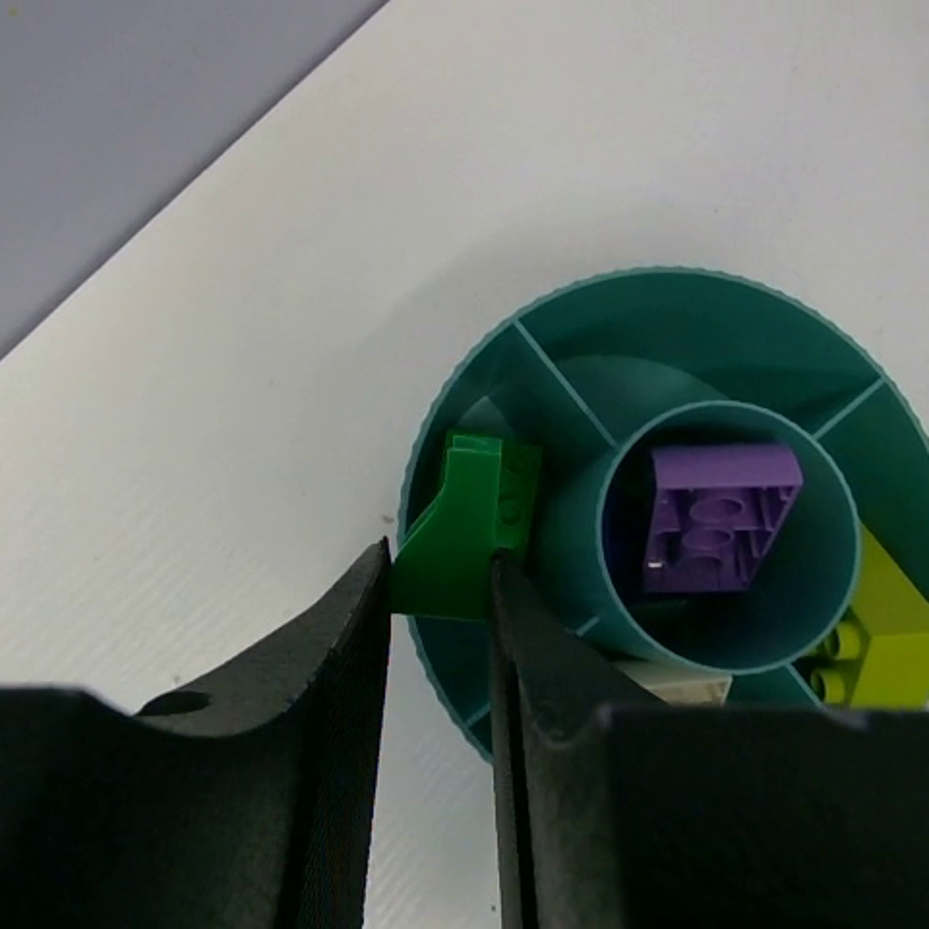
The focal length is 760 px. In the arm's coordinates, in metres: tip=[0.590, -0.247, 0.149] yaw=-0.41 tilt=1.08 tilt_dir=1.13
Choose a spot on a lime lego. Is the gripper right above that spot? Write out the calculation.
Lime lego: pixel (883, 629)
Spot straight below the gripper: (439, 559)
Offset right in the image ≈ 0.106 m
Offset up in the image ≈ -0.013 m
Image right, in the arm's axes = (cos(yaw), sin(yaw)) = (cos(-0.41), sin(-0.41)) = (0.917, -0.399)
Image up, in the arm's axes = (-sin(yaw), cos(yaw)) = (0.399, 0.917)
Move = offset right × image right + offset up × image up = 0.106 × (0.917, -0.399) + (-0.013) × (0.399, 0.917) = (0.092, -0.054) m
Goal = tip + move = (0.590, -0.247) + (0.092, -0.054) = (0.682, -0.301) m
Length of the move = √(0.092² + (-0.054)²) = 0.107 m
Lined up (within 0.02 m)? 0.107 ≥ 0.02, so no
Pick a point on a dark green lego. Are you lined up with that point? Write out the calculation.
Dark green lego: pixel (469, 519)
Spot straight below the gripper: (439, 559)
Offset right in the image ≈ 0.005 m
Offset up in the image ≈ 0.006 m
Image right, in the arm's axes = (cos(yaw), sin(yaw)) = (cos(-0.41), sin(-0.41)) = (0.917, -0.399)
Image up, in the arm's axes = (-sin(yaw), cos(yaw)) = (0.399, 0.917)
Move = offset right × image right + offset up × image up = 0.005 × (0.917, -0.399) + 0.006 × (0.399, 0.917) = (0.007, 0.004) m
Goal = tip + move = (0.590, -0.247) + (0.007, 0.004) = (0.597, -0.243) m
Length of the move = √(0.007² + 0.004²) = 0.008 m
Lined up (within 0.02 m)? 0.008 < 0.02, so yes
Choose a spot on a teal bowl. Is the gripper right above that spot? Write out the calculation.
Teal bowl: pixel (705, 295)
Spot straight below the gripper: (439, 559)
Offset right in the image ≈ 0.074 m
Offset up in the image ≈ 0.079 m
Image right, in the arm's axes = (cos(yaw), sin(yaw)) = (cos(-0.41), sin(-0.41)) = (0.917, -0.399)
Image up, in the arm's axes = (-sin(yaw), cos(yaw)) = (0.399, 0.917)
Move = offset right × image right + offset up × image up = 0.074 × (0.917, -0.399) + 0.079 × (0.399, 0.917) = (0.099, 0.043) m
Goal = tip + move = (0.590, -0.247) + (0.099, 0.043) = (0.689, -0.204) m
Length of the move = √(0.099² + 0.043²) = 0.108 m
Lined up (within 0.02 m)? 0.108 ≥ 0.02, so no
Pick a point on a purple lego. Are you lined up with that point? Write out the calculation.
Purple lego: pixel (720, 515)
Spot straight below the gripper: (439, 559)
Offset right in the image ≈ 0.066 m
Offset up in the image ≈ 0.013 m
Image right, in the arm's axes = (cos(yaw), sin(yaw)) = (cos(-0.41), sin(-0.41)) = (0.917, -0.399)
Image up, in the arm's axes = (-sin(yaw), cos(yaw)) = (0.399, 0.917)
Move = offset right × image right + offset up × image up = 0.066 × (0.917, -0.399) + 0.013 × (0.399, 0.917) = (0.066, -0.014) m
Goal = tip + move = (0.590, -0.247) + (0.066, -0.014) = (0.656, -0.261) m
Length of the move = √(0.066² + (-0.014)²) = 0.067 m
Lined up (within 0.02 m)? 0.067 ≥ 0.02, so no
